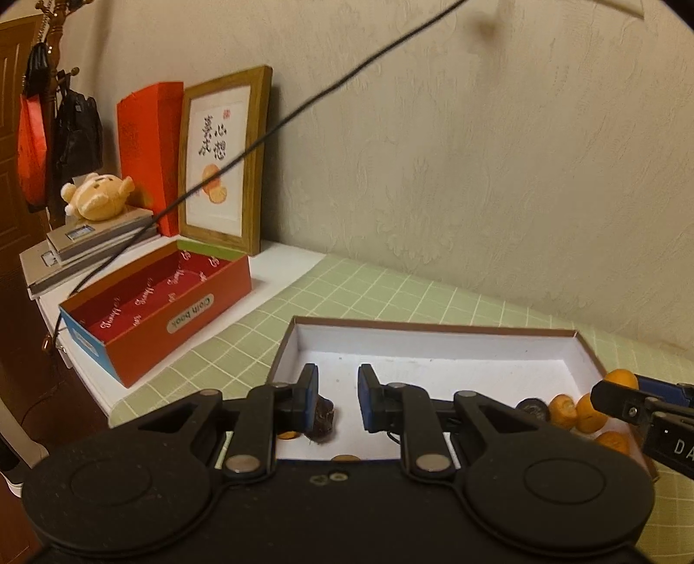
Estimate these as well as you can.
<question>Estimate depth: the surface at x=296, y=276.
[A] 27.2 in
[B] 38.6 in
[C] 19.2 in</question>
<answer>C</answer>
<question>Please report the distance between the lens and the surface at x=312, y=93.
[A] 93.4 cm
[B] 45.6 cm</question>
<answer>B</answer>
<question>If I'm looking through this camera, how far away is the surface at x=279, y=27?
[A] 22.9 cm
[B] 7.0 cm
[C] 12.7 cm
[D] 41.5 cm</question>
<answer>D</answer>
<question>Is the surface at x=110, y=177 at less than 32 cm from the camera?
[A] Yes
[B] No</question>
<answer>B</answer>
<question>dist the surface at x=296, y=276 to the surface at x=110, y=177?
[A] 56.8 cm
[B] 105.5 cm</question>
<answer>A</answer>
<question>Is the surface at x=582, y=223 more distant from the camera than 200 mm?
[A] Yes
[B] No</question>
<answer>A</answer>
